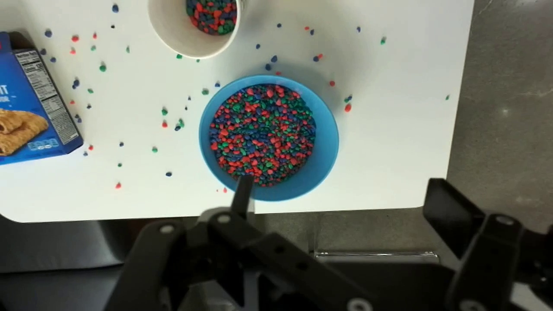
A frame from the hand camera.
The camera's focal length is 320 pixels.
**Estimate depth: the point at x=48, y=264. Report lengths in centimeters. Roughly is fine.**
97 cm.

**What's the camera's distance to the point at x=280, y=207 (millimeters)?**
521 mm.

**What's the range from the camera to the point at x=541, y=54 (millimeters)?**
1116 mm.

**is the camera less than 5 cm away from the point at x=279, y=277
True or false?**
False.

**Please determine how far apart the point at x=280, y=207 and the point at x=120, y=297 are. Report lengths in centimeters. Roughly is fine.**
45 cm.

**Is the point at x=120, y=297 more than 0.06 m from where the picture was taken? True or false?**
True.

